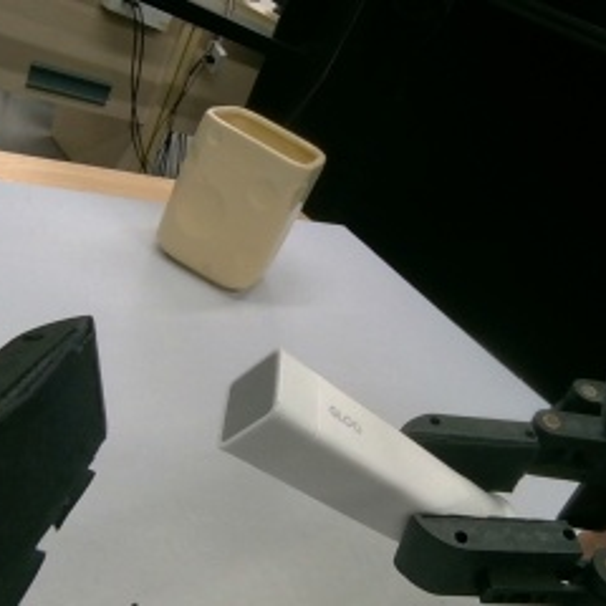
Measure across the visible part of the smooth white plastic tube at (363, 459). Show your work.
Actual size ≈ 2.3 cm
Endpoints: (333, 505), (387, 425)
Size in the image = √((387 − 333)² + (505 − 425)²) = 97 px
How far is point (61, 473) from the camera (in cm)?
7.7
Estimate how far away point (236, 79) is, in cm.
167.3
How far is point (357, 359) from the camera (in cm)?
41.5
